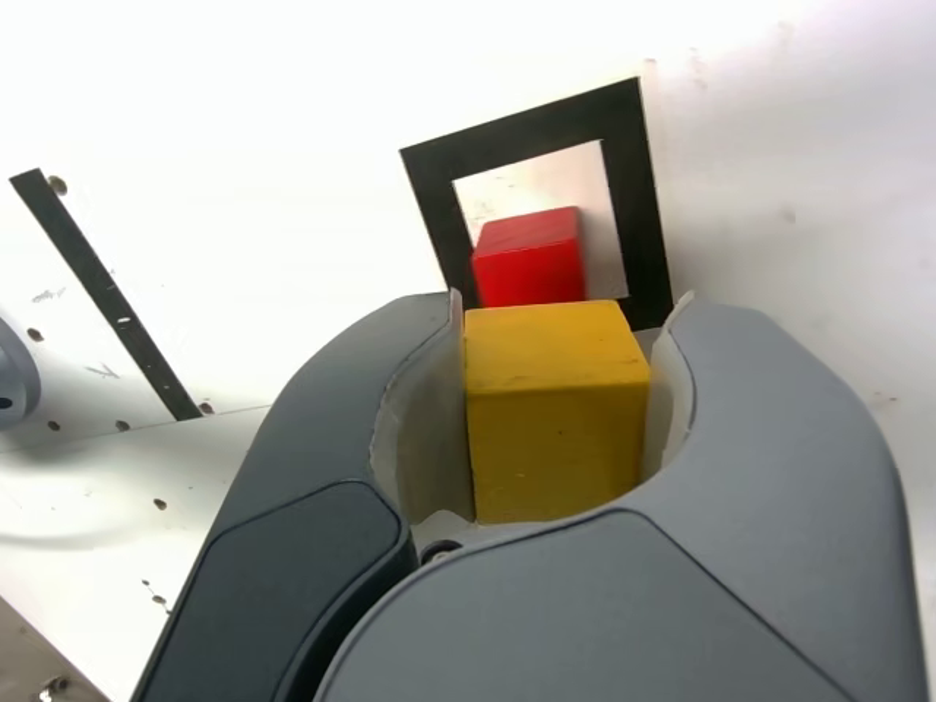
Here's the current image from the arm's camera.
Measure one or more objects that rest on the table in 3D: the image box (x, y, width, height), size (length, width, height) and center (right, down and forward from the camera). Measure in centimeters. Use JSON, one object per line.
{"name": "red cube", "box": [472, 206, 113, 101], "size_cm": [3.9, 2.6, 4.2], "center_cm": [2.5, -4.0, 23.0]}

